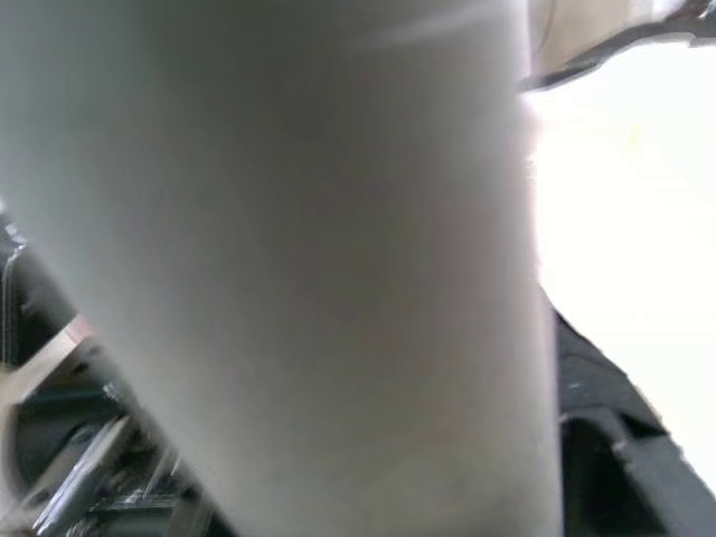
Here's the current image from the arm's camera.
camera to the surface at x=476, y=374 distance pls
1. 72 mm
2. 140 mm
1
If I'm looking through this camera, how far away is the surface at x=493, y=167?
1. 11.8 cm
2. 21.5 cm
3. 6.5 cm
3
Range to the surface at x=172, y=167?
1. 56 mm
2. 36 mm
1
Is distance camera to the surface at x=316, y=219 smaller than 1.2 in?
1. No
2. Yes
1
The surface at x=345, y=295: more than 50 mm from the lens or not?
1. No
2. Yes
2
